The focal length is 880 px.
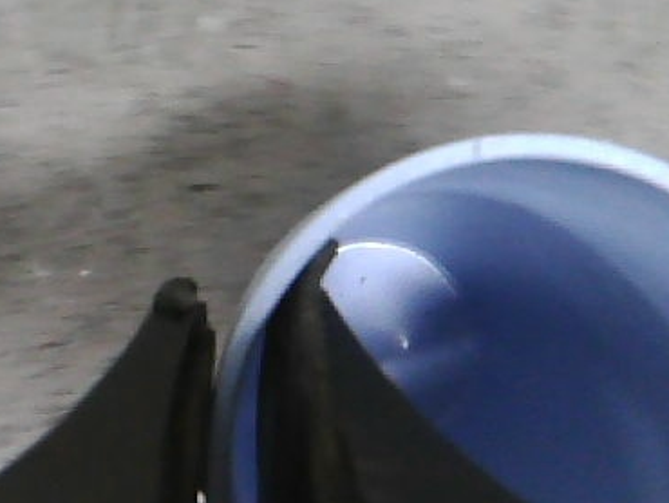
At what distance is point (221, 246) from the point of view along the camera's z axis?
0.211 metres

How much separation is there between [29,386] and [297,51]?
0.101 m

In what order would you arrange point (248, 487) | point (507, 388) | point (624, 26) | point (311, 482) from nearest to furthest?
1. point (311, 482)
2. point (248, 487)
3. point (507, 388)
4. point (624, 26)

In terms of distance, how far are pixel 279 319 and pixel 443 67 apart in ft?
0.420

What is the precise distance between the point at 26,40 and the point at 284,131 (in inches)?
2.59

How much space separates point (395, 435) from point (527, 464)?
0.095m

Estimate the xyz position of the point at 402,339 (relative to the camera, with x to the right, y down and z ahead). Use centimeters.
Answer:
(1.4, 1.8, 19.5)

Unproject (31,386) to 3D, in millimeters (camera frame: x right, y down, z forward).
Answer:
(-69, 31, 202)

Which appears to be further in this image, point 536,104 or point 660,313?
point 536,104

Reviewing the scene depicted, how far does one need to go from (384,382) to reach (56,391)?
0.128 metres

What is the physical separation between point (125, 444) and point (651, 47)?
198 millimetres

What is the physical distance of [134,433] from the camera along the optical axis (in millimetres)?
80

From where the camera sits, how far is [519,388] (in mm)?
179

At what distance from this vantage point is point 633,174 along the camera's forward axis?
0.122m

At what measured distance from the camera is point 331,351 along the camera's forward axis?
0.100 metres

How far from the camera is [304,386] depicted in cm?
9.5

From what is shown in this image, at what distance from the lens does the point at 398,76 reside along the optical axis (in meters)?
0.221

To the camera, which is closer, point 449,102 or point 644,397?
point 644,397

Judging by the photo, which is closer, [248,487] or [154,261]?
[248,487]

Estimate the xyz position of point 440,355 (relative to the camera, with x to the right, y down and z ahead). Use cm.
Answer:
(2.2, 2.2, 19.4)

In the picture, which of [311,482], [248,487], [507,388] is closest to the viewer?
[311,482]

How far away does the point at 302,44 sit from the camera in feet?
0.709

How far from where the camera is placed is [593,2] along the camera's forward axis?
0.231m
